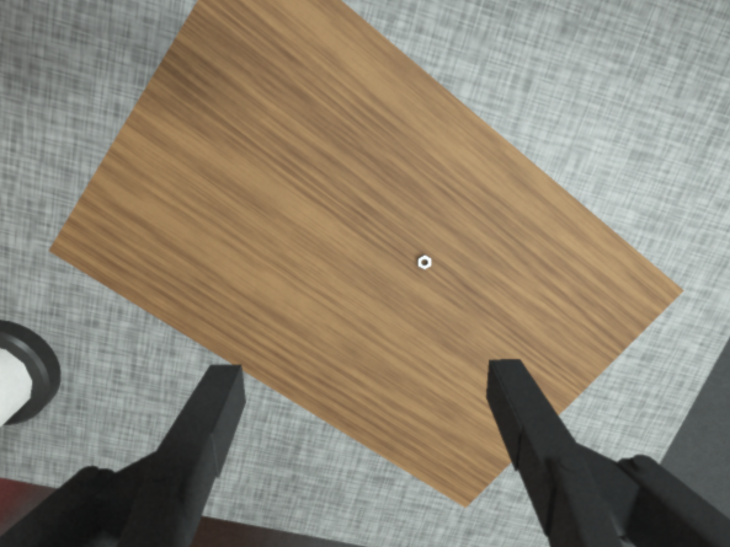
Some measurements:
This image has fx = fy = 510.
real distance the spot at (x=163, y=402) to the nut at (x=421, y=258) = 0.26 metres
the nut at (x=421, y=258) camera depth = 0.41 metres
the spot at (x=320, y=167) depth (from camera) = 0.39 metres
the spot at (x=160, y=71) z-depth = 0.37 metres
